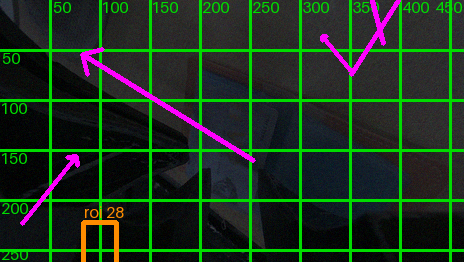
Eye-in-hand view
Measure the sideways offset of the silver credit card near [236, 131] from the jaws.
right by 0.2 cm
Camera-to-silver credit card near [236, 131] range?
15.6 cm
